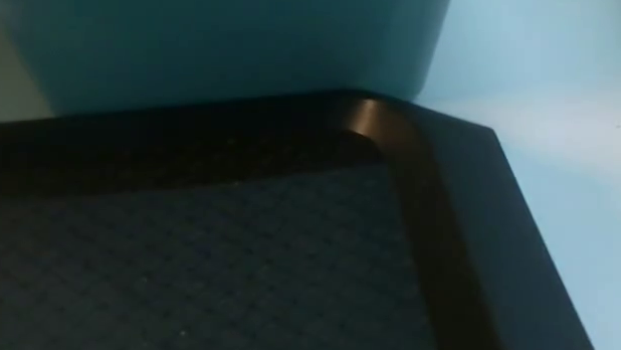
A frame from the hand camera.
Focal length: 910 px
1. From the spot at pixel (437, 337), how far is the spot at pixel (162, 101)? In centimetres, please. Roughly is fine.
about 17 centimetres
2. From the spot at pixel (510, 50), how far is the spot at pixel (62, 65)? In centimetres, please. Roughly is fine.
about 21 centimetres
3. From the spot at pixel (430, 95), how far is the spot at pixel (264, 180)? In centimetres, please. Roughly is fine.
about 10 centimetres
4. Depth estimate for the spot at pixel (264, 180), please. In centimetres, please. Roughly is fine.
about 37 centimetres
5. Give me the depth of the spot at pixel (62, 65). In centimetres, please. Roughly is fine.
about 38 centimetres
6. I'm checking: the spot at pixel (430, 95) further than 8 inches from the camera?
yep
